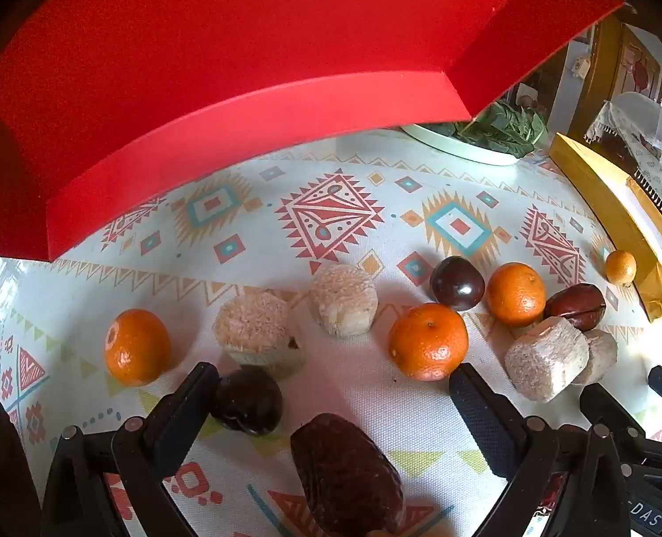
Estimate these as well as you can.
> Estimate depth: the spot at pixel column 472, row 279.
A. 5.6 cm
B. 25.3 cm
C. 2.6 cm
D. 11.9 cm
D. 11.9 cm
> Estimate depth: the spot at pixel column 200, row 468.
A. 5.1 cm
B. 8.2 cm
B. 8.2 cm
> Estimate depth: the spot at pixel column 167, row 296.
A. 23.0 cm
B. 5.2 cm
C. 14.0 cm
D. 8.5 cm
C. 14.0 cm
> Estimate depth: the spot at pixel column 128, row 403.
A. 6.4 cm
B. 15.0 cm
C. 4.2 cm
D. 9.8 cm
D. 9.8 cm
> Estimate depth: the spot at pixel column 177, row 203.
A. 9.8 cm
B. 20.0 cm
B. 20.0 cm
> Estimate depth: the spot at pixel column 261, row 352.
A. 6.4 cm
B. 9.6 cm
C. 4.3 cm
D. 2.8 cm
B. 9.6 cm
